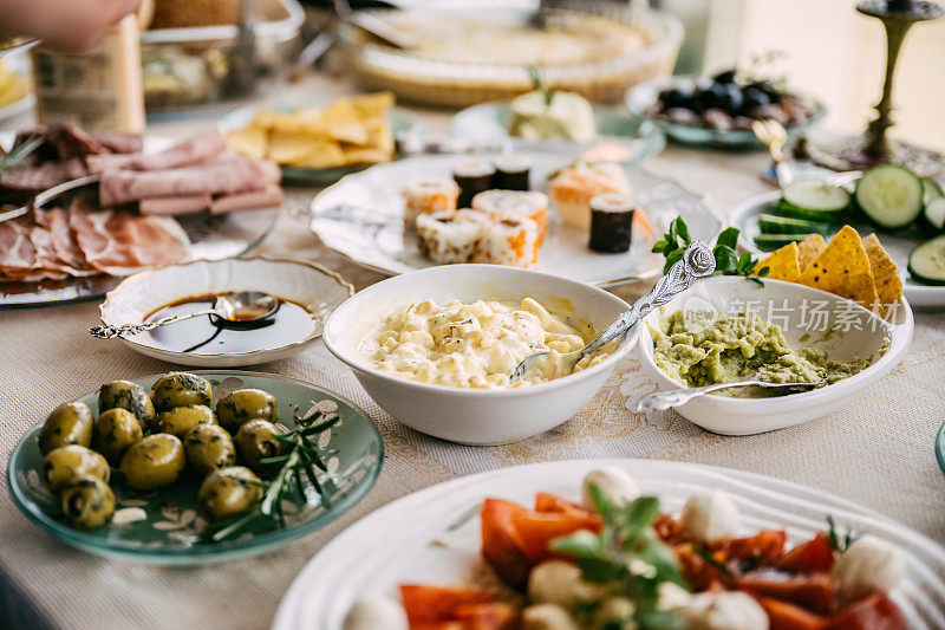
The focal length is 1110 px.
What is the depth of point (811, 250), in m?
0.68
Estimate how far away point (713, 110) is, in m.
1.01
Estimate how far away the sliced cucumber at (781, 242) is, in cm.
74.9
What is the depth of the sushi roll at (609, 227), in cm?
75.1
